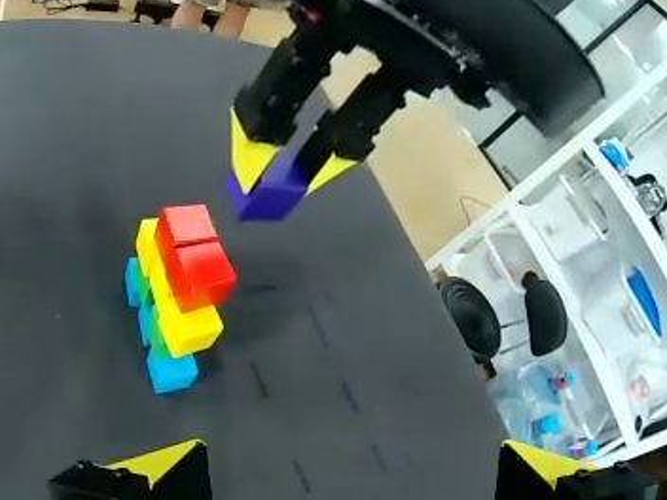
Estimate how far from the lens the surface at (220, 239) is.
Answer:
39.7 centimetres
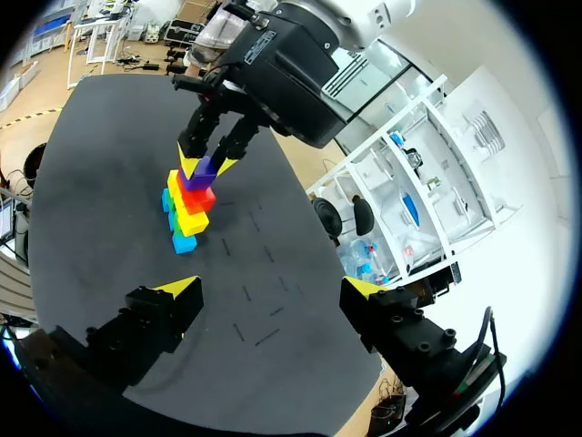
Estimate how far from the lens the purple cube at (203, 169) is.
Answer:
20.2 centimetres
